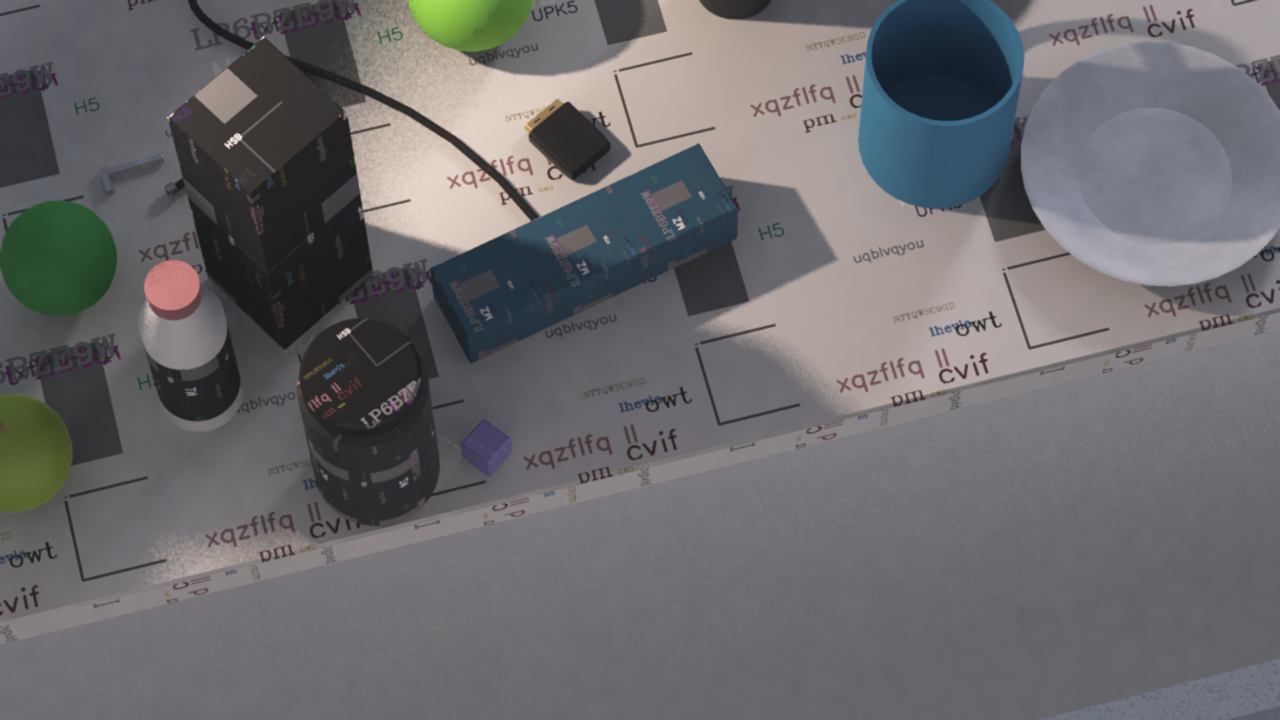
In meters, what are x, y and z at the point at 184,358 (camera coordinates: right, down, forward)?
(-0.249, -0.001, 2.123)

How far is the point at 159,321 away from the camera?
2.106 metres

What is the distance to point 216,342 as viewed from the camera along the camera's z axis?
6.984ft

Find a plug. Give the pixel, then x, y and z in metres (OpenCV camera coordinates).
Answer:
(567, 138), at (-0.043, -0.130, 2.278)

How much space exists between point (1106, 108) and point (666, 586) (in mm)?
672

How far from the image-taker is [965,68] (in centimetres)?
228.5

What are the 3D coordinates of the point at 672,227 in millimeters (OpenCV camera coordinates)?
(19, -76, 2221)

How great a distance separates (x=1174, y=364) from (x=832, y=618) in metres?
0.329

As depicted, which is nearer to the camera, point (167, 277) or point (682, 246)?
point (167, 277)

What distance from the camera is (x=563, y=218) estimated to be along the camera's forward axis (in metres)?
2.224

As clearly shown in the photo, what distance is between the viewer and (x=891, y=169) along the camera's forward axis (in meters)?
2.245

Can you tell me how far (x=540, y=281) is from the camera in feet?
7.243

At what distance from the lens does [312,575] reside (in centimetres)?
283.1

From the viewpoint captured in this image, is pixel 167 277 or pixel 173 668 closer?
pixel 167 277

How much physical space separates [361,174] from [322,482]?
0.710 feet

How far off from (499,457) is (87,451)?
0.775ft

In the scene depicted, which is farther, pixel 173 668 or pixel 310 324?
pixel 173 668

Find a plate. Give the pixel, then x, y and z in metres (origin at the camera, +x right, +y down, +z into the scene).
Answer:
(1155, 163), at (0.303, -0.115, 2.276)

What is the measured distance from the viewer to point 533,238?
2.219 meters
